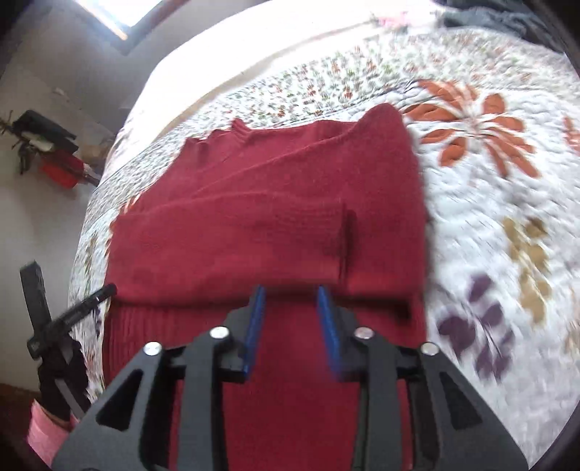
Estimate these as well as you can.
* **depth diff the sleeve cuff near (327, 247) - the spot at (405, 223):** 2.6 cm
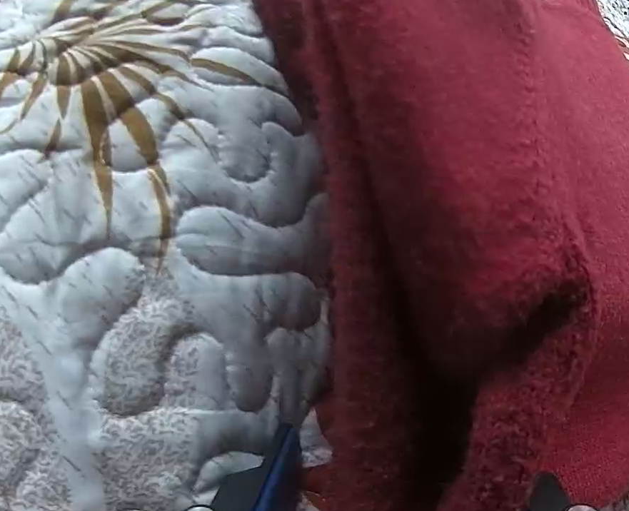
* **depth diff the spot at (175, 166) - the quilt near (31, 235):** 2.2 cm
